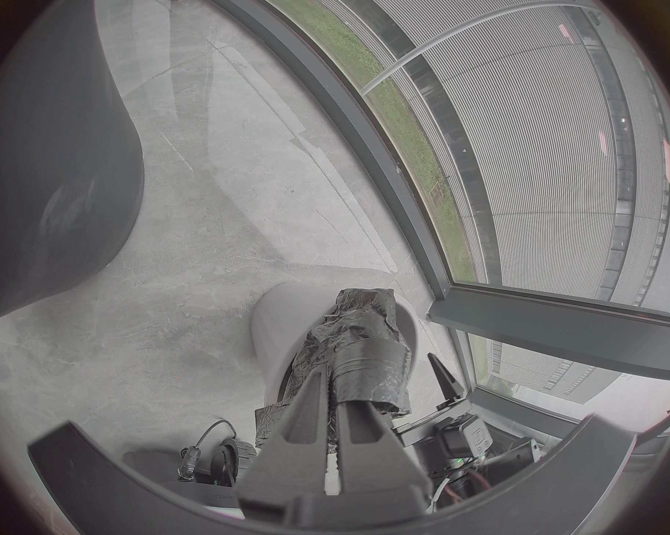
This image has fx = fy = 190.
Between the spot at pixel (417, 267) and the spot at pixel (214, 303), the lens is nearest to the spot at pixel (214, 303).
The spot at pixel (251, 225) lies at a distance from the spot at pixel (214, 303) of about 6.4 inches.
The estimated depth of the spot at pixel (251, 225) from the camera is 13.2 inches.
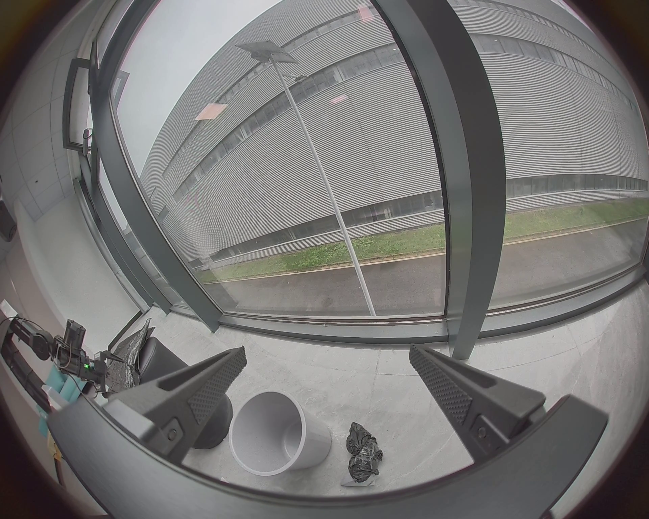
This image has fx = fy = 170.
Between the spot at pixel (206, 228) and the spot at pixel (325, 156), the lens is nearest to the spot at pixel (325, 156).
The spot at pixel (221, 273) lies at a distance from the spot at pixel (214, 138) of about 26.0 inches.
The estimated depth of the spot at pixel (403, 235) from the camera is 18.0 inches.
